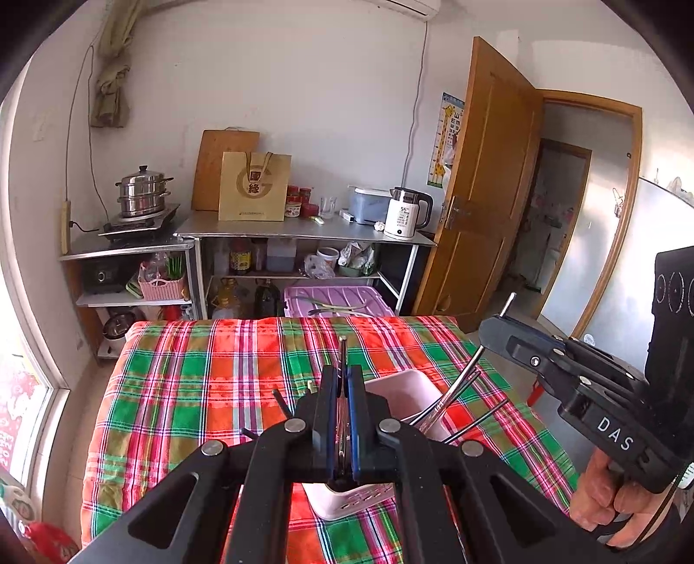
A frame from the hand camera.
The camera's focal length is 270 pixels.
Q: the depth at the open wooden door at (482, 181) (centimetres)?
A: approximately 120.3 centimetres
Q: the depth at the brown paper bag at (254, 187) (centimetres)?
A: approximately 105.5 centimetres
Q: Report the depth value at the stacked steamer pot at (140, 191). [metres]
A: approximately 0.828 metres
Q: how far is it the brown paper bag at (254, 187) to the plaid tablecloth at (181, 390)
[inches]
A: approximately 38.2 inches
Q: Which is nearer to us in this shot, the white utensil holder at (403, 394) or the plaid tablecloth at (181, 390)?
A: the white utensil holder
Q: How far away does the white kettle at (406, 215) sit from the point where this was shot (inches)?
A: approximately 45.4 inches
